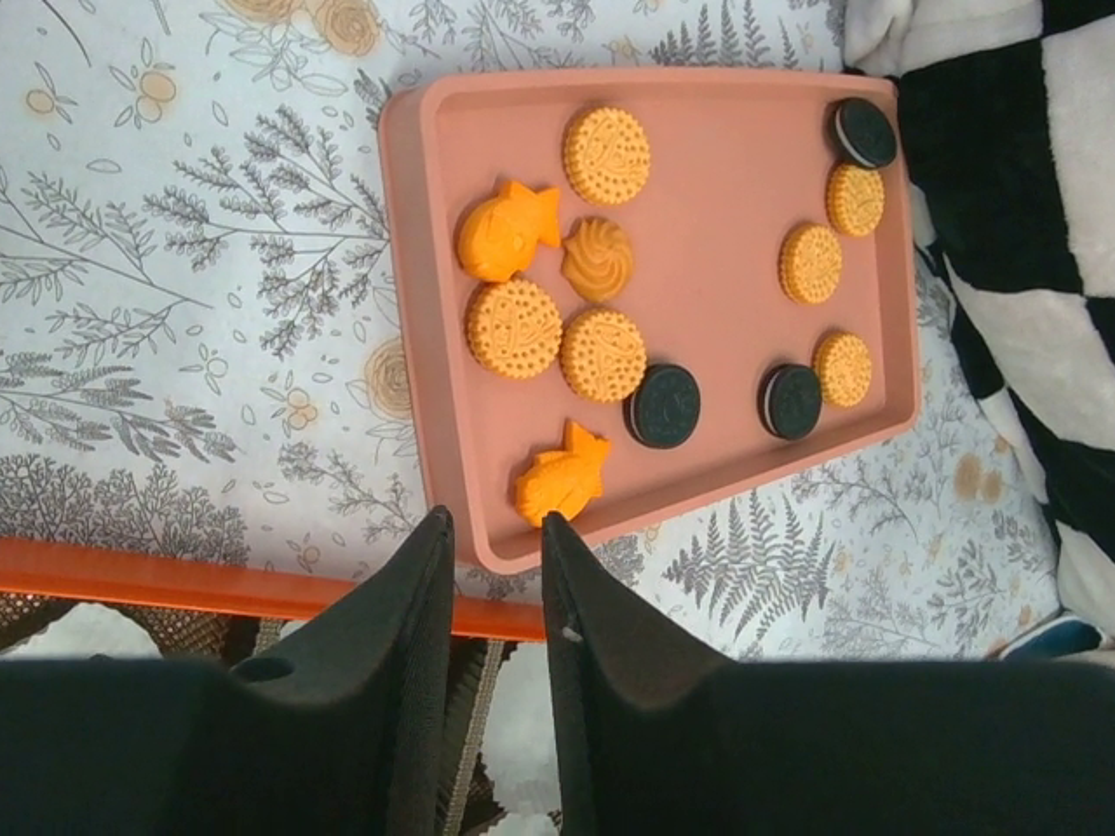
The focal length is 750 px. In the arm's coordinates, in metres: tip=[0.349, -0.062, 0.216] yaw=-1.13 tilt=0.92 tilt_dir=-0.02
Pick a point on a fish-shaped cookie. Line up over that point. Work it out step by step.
Fish-shaped cookie: pixel (509, 225)
Spot straight below the gripper: (268, 436)
Gap right in the picture ≈ 0.101 m
Gap up in the picture ≈ 0.095 m
Picture right, in the arm's axes = (cos(yaw), sin(yaw)) = (cos(-1.13), sin(-1.13)) = (0.427, -0.904)
Picture up, in the arm's axes = (-sin(yaw), cos(yaw)) = (0.904, 0.427)
Move = gap right × picture right + gap up × picture up = 0.101 × (0.427, -0.904) + 0.095 × (0.904, 0.427) = (0.129, -0.051) m
Goal = tip + move = (0.349, -0.062) + (0.129, -0.051) = (0.478, -0.113) m
Length of the move = √(0.129² + (-0.051)²) = 0.139 m
Lined up already (within 0.02 m)? 0.139 ≥ 0.02, so no
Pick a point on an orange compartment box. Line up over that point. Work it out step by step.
Orange compartment box: pixel (16, 566)
Spot straight below the gripper: (268, 436)
Gap right in the picture ≈ -0.092 m
Gap up in the picture ≈ -0.036 m
Picture right, in the arm's axes = (cos(yaw), sin(yaw)) = (cos(-1.13), sin(-1.13)) = (0.427, -0.904)
Picture up, in the arm's axes = (-sin(yaw), cos(yaw)) = (0.904, 0.427)
Move = gap right × picture right + gap up × picture up = -0.092 × (0.427, -0.904) + (-0.036) × (0.904, 0.427) = (-0.072, 0.068) m
Goal = tip + move = (0.349, -0.062) + (-0.072, 0.068) = (0.277, 0.006) m
Length of the move = √((-0.072)² + 0.068²) = 0.099 m
Lined up already (within 0.02 m)? 0.099 ≥ 0.02, so no
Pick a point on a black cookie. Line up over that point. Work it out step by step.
Black cookie: pixel (662, 408)
Spot straight below the gripper: (268, 436)
Gap right in the picture ≈ 0.198 m
Gap up in the picture ≈ 0.008 m
Picture right, in the arm's axes = (cos(yaw), sin(yaw)) = (cos(-1.13), sin(-1.13)) = (0.427, -0.904)
Picture up, in the arm's axes = (-sin(yaw), cos(yaw)) = (0.904, 0.427)
Move = gap right × picture right + gap up × picture up = 0.198 × (0.427, -0.904) + 0.008 × (0.904, 0.427) = (0.092, -0.176) m
Goal = tip + move = (0.349, -0.062) + (0.092, -0.176) = (0.441, -0.238) m
Length of the move = √(0.092² + (-0.176)²) = 0.199 m
Lined up already (within 0.02 m)? 0.199 ≥ 0.02, so no
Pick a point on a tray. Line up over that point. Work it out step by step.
Tray: pixel (736, 121)
Spot straight below the gripper: (268, 436)
Gap right in the picture ≈ 0.257 m
Gap up in the picture ≈ 0.170 m
Picture right, in the arm's axes = (cos(yaw), sin(yaw)) = (cos(-1.13), sin(-1.13)) = (0.427, -0.904)
Picture up, in the arm's axes = (-sin(yaw), cos(yaw)) = (0.904, 0.427)
Move = gap right × picture right + gap up × picture up = 0.257 × (0.427, -0.904) + 0.170 × (0.904, 0.427) = (0.263, -0.160) m
Goal = tip + move = (0.349, -0.062) + (0.263, -0.160) = (0.612, -0.222) m
Length of the move = √(0.263² + (-0.160)²) = 0.308 m
Lined up already (within 0.02 m)? 0.308 ≥ 0.02, so no
